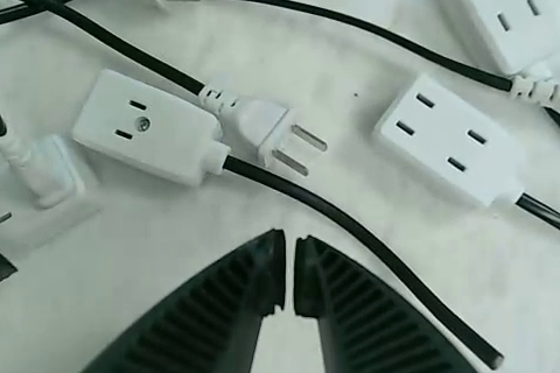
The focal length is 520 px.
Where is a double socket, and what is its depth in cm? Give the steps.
Location: (449, 138)
Edges: (394, 101), (523, 191)
Size in the image = √((523 - 394)² + (191 - 101)²) = 157 px
Physical size ≈ 5.7 cm
Depth = focal length × physical size / size in the image = 520 × 5.7 / 157 = 18.9 cm
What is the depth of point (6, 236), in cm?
20.4
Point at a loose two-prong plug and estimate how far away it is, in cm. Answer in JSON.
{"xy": [275, 143], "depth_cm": 20.4}
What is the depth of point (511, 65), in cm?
19.4
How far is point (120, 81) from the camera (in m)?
0.196
